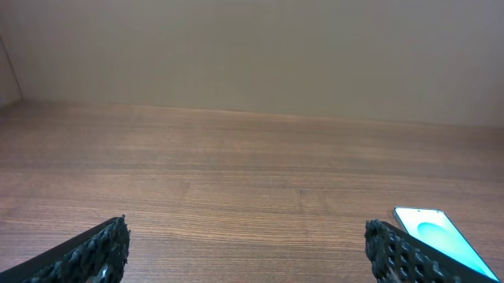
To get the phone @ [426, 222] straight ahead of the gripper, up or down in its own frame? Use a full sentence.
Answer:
To aim directly at the phone @ [426, 222], the end effector must shift, in its own frame, down.
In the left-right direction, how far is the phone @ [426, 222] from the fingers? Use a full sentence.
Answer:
The horizontal offset in the image from the tool tip to the phone @ [426, 222] is 230 millimeters to the right.
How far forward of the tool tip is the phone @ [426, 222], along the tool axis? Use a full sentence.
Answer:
Measured along the approach axis, the fingertips are short of the phone @ [426, 222] by 182 millimeters.
